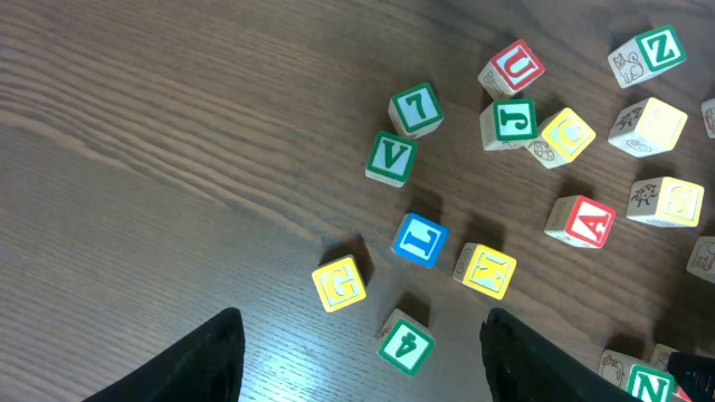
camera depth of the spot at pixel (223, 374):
8 cm
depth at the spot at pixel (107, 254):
28 cm
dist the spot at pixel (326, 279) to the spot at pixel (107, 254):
18 cm
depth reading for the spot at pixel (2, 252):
28 cm
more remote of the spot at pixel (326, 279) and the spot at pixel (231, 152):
the spot at pixel (231, 152)
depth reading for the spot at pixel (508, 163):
29 cm
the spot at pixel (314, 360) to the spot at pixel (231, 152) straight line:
17 cm
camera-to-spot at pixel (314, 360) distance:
27 cm
